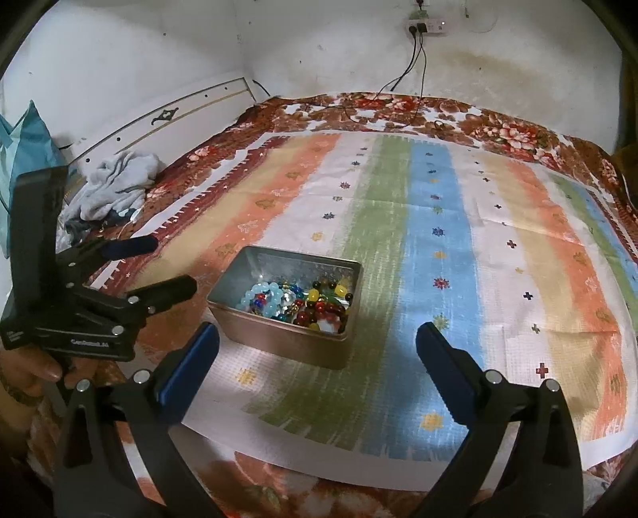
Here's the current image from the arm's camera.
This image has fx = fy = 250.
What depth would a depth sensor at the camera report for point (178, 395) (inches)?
2.6 inches

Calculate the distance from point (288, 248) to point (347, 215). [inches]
4.9 inches

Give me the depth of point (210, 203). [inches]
20.2 inches

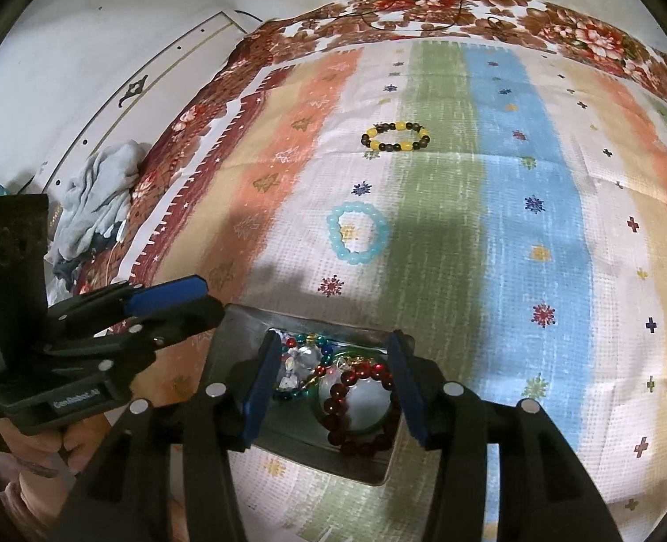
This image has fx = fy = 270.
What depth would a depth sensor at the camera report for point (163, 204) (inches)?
17.0 inches

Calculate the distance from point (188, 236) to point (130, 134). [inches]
24.2 inches

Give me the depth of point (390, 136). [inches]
12.4 inches

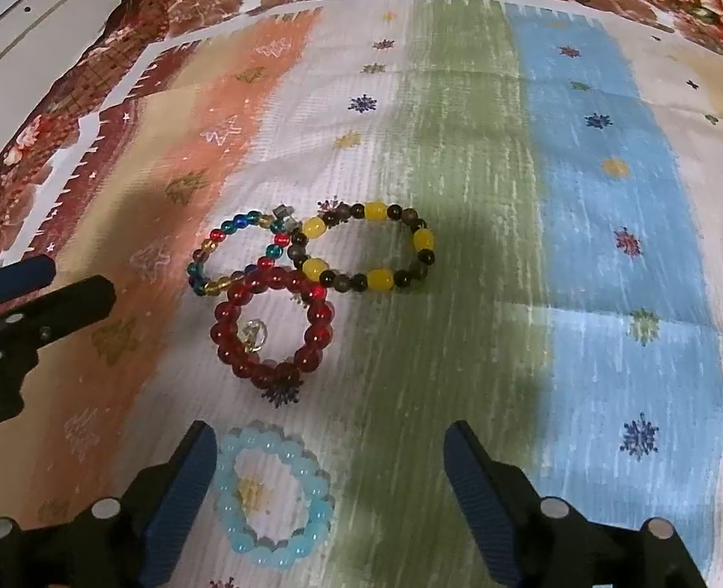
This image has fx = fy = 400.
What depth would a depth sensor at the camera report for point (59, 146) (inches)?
16.3 inches

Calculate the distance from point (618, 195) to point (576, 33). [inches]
9.9 inches

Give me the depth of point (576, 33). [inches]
12.6 inches

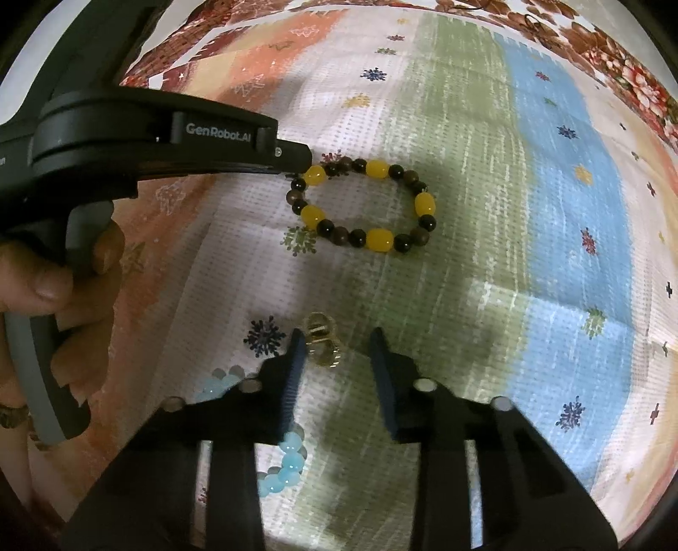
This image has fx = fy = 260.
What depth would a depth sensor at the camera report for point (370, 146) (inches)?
6.2 inches

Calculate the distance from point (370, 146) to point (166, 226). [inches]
6.3 inches

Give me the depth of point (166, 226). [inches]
6.4 inches

